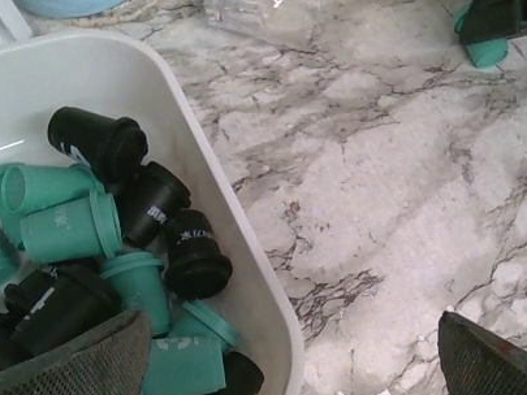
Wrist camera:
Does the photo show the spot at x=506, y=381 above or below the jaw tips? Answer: In the photo, the spot at x=506, y=381 is below the jaw tips.
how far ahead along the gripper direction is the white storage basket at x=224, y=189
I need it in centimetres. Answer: I'd say 10.2 centimetres.
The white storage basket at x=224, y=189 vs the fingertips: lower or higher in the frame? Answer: In the frame, the white storage basket at x=224, y=189 appears higher than the fingertips.
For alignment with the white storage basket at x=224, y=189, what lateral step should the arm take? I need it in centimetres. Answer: Maybe 2.9 centimetres to the left.
